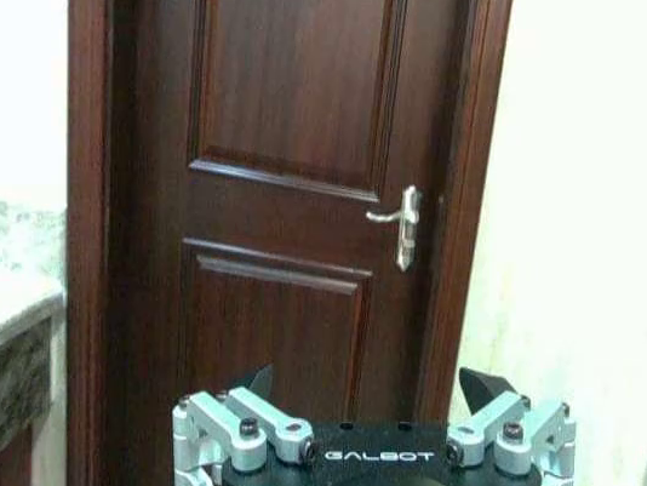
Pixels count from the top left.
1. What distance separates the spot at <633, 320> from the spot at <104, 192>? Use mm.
1113 millimetres
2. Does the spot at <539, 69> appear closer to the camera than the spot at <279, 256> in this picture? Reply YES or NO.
YES
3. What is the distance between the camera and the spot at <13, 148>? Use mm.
804 millimetres
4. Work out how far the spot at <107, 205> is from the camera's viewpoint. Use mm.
810 millimetres
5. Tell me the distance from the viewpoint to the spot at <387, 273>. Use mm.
905 millimetres
